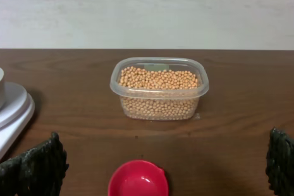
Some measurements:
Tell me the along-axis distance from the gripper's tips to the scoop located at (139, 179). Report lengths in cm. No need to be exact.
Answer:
Roughly 10cm
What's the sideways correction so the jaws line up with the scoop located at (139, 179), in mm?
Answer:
Left 27mm
